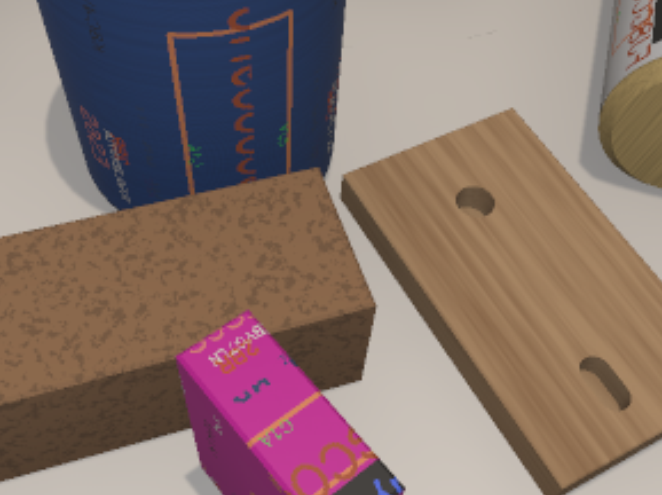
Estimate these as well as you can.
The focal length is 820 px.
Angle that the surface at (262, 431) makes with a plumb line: 89°
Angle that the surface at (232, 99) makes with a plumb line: 0°
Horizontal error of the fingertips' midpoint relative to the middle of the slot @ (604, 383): 106 millimetres
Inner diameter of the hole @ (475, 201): 11 millimetres
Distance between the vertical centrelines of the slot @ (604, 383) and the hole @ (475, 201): 63 millimetres
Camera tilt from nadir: 35°
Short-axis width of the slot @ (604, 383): 8 millimetres
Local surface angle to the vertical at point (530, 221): 90°
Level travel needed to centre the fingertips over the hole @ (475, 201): 135 millimetres
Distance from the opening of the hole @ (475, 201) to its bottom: 10 millimetres
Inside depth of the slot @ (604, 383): 8 millimetres
